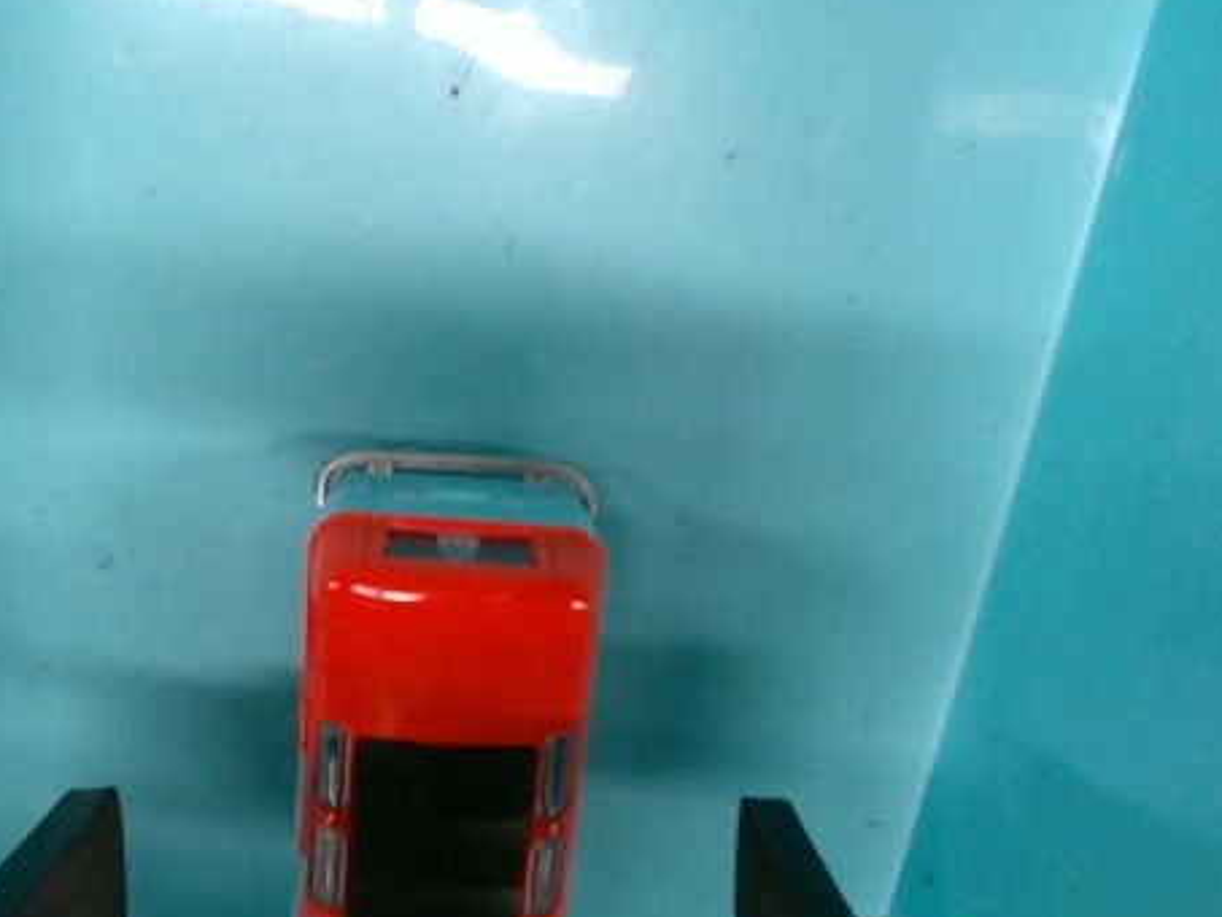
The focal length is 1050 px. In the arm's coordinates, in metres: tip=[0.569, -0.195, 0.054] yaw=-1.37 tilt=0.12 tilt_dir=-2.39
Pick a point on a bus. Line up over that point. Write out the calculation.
Bus: at (451, 710)
Spot straight below the gripper: (439, 823)
Offset right in the image ≈ 0.002 m
Offset up in the image ≈ 0.021 m
Image right, in the arm's axes = (cos(yaw), sin(yaw)) = (cos(-1.37), sin(-1.37)) = (0.199, -0.980)
Image up, in the arm's axes = (-sin(yaw), cos(yaw)) = (0.980, 0.199)
Move = offset right × image right + offset up × image up = 0.002 × (0.199, -0.980) + 0.021 × (0.980, 0.199) = (0.021, 0.002) m
Goal = tip + move = (0.569, -0.195) + (0.021, 0.002) = (0.590, -0.193) m
Distance to move = √(0.021² + 0.002²) = 0.021 m
Already lined up (within 0.02 m)? 0.021 ≥ 0.02, so no
